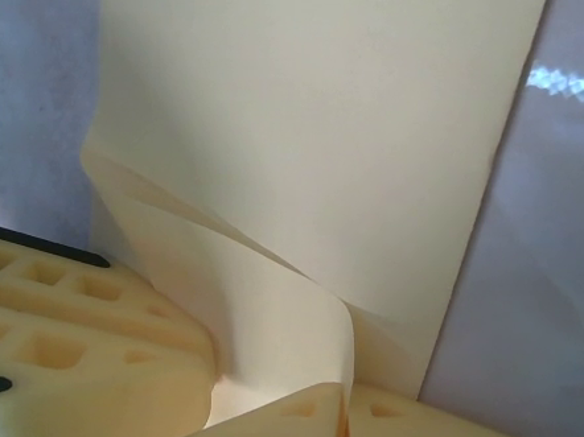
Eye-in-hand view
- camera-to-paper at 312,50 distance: 8.4 cm.
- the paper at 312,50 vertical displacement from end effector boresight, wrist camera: Up by 5.9 cm.
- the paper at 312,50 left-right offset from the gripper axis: Left by 0.6 cm.
